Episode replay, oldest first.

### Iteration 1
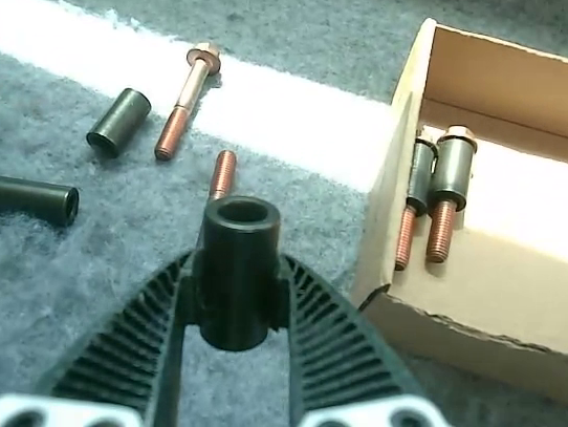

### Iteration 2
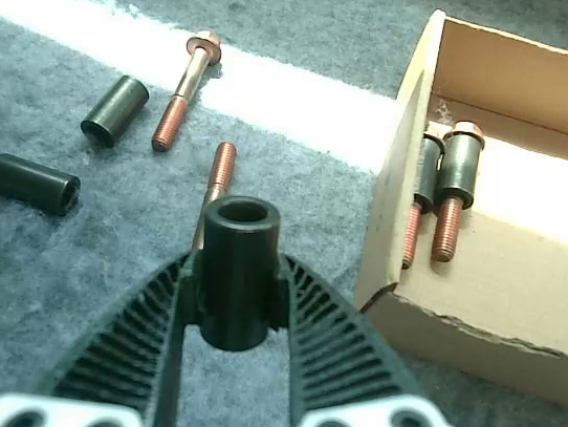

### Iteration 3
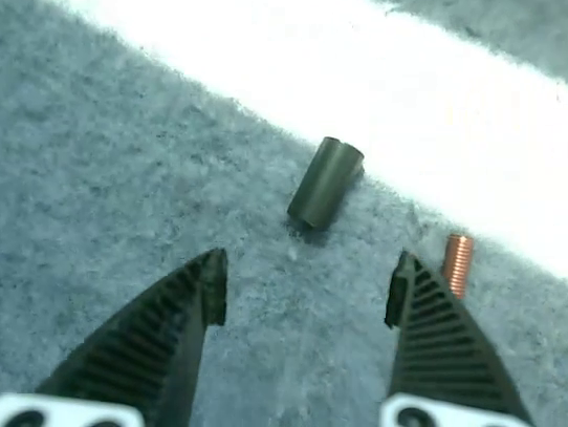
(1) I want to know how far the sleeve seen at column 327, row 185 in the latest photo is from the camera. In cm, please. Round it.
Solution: About 18 centimetres
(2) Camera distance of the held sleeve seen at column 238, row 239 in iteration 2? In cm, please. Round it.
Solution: About 11 centimetres
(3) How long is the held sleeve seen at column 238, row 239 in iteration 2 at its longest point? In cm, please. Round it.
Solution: About 4 centimetres
